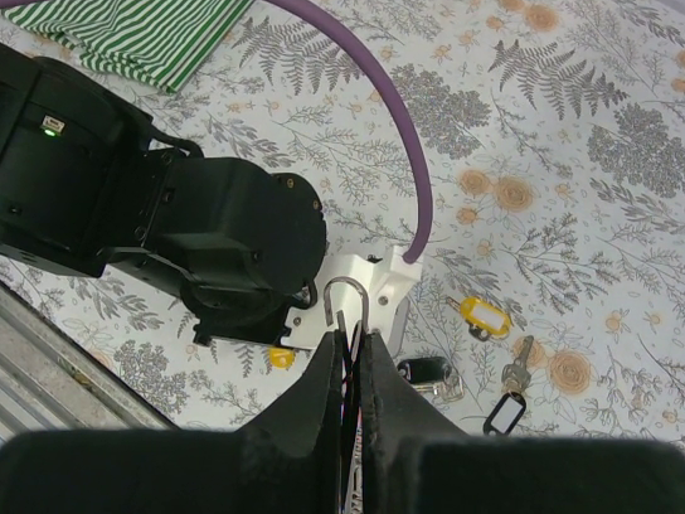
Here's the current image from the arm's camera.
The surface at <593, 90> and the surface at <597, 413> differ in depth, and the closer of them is the surface at <597, 413>.
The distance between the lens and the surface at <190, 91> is 53.6 centimeters.
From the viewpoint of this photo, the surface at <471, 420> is 42.0 centimeters away.
